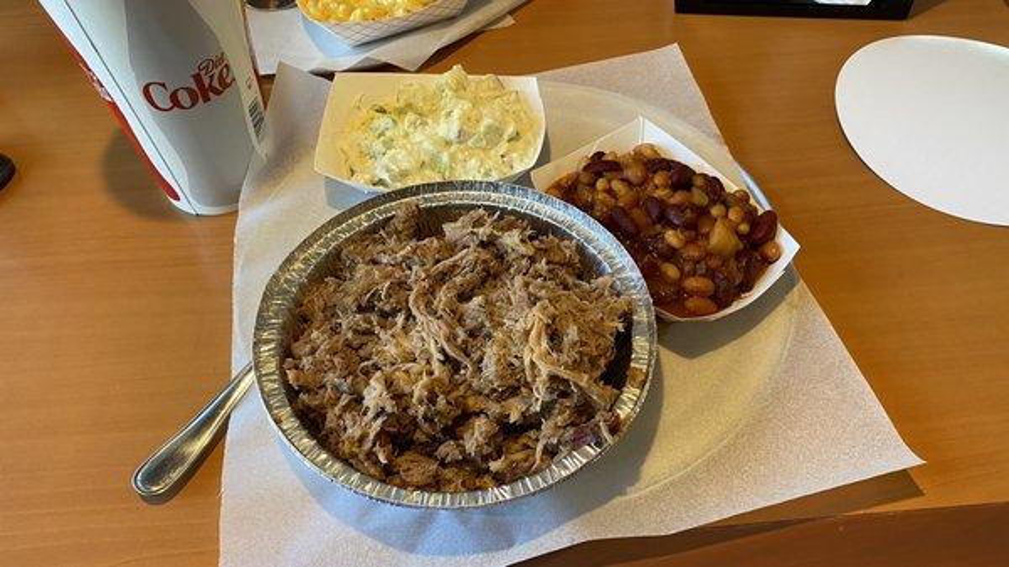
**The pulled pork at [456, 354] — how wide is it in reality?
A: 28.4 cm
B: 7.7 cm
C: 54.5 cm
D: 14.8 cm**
D

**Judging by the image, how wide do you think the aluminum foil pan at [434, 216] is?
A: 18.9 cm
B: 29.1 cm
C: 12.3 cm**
A

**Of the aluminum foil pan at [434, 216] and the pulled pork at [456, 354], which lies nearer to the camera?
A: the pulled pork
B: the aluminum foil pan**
A

